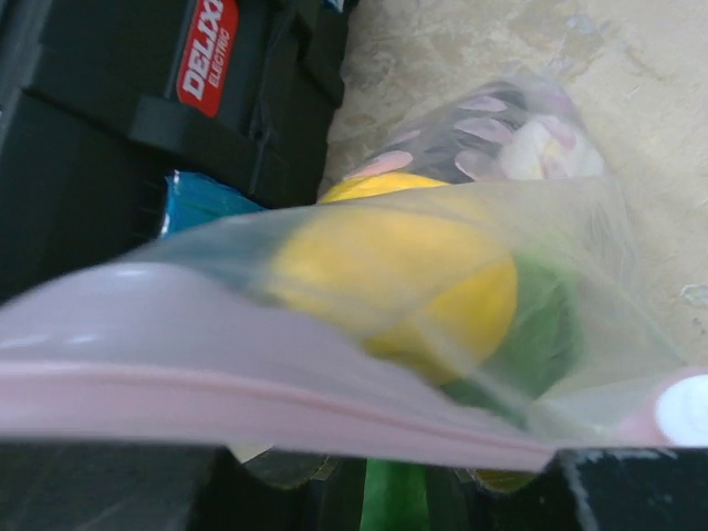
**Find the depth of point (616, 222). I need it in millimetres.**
262 millimetres

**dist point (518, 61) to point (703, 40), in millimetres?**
111 millimetres

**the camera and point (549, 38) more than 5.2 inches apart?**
yep

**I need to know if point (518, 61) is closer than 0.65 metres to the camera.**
yep

